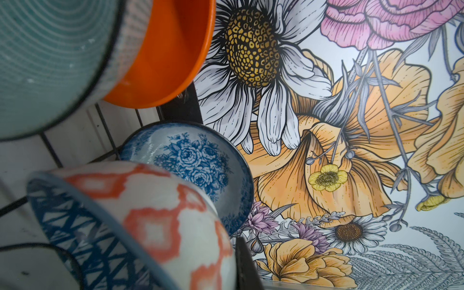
the patterned bowl at pixel column 184, row 147 side-to-side offset from the fingertips	43 mm left
the orange bowl at pixel column 165, row 68 sideways distance from gripper	39 mm left
vertical error from the tool axis to the patterned bowl at pixel column 184, row 147, wrist view	17 mm up
the orange bowl at pixel column 165, row 68 forward separation from the gripper tips along the gripper's pointing direction	55 mm
